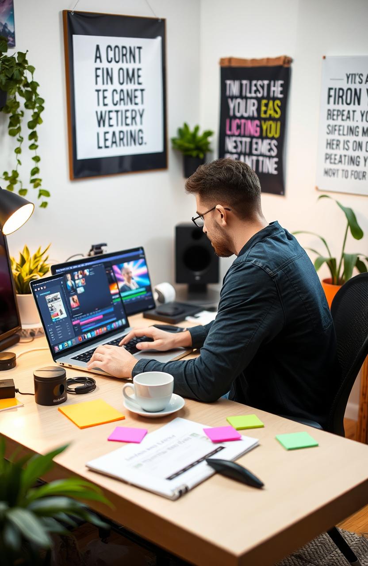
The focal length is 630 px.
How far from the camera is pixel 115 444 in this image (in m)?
1.59

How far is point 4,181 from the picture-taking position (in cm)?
265

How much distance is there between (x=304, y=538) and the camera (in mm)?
1326

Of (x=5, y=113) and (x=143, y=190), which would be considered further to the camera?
(x=143, y=190)

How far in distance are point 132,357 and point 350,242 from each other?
155 centimetres

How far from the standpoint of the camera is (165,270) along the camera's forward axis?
363cm

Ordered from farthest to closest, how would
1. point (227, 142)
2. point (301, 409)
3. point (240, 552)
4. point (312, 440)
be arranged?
point (227, 142), point (301, 409), point (312, 440), point (240, 552)

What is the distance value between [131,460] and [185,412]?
32cm

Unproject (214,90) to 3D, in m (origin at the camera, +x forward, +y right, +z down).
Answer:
(3.53, 0.17, -1.09)

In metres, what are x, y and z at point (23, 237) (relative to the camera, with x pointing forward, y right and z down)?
(2.78, -0.71, -0.20)

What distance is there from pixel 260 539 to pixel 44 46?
229cm

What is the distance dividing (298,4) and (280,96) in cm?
44

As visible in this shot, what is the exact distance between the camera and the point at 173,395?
72.3 inches

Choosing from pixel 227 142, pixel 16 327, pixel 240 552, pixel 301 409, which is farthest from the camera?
pixel 227 142

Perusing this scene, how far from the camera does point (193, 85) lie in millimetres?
3541

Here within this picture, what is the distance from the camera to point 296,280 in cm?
185

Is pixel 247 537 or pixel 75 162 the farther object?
pixel 75 162

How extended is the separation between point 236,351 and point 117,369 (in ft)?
1.42

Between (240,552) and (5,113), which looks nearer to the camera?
(240,552)

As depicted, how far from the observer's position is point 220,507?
52.1 inches

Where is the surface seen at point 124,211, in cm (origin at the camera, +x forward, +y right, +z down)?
(328, -31, -38)

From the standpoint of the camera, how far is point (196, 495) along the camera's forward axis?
4.48 feet

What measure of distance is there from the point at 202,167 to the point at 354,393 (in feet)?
5.69
